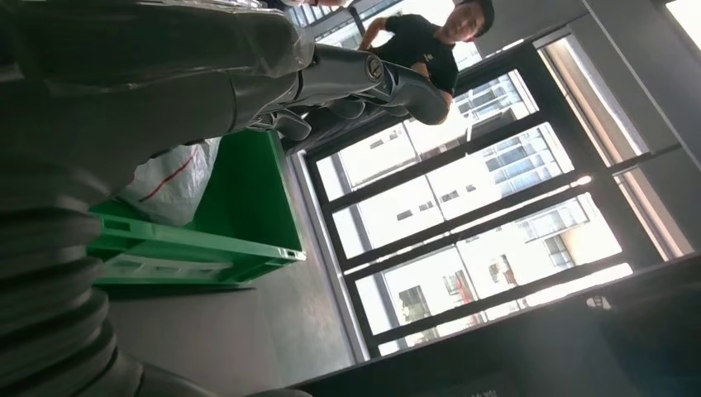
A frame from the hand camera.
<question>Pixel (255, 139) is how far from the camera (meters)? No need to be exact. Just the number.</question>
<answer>0.61</answer>
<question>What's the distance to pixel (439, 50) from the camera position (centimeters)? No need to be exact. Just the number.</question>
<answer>196</answer>
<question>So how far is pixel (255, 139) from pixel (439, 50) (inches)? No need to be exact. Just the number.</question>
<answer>65</answer>
